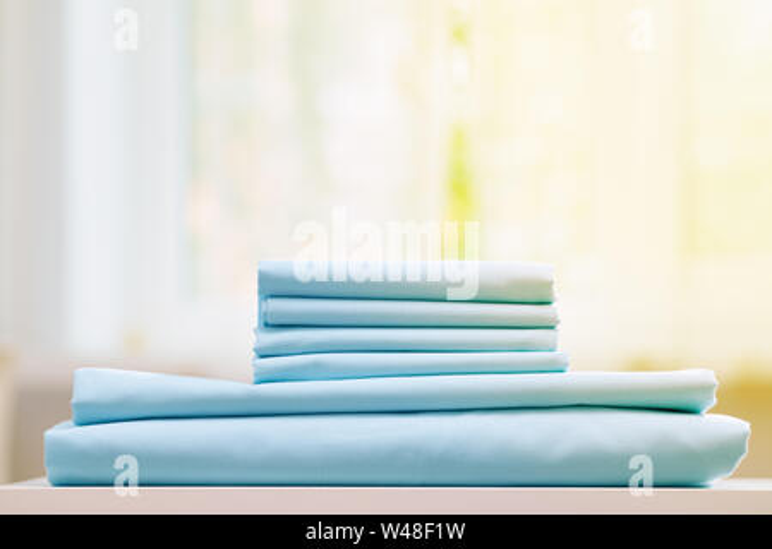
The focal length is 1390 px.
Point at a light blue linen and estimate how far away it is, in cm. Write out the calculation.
Location: (405, 446)
Endpoints: (50, 452), (745, 446)
Apparent size = sqrt((745 - 50)^2 + (452 - 446)^2) = 695 px
Real size: about 43.2 cm
Depth = focal length * real size / apparent size = 1390 * 43.2 / 695 = 86.4 cm
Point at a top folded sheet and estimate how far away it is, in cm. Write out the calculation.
Location: (409, 278)
Endpoints: (258, 278), (549, 282)
Apparent size = sqrt((549 - 258)^2 + (282 - 278)^2) = 291 px
Real size: about 19.8 cm
Depth = focal length * real size / apparent size = 1390 * 19.8 / 291 = 94.6 cm
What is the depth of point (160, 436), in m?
0.87
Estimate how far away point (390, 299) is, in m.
0.94
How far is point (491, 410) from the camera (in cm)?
89.7
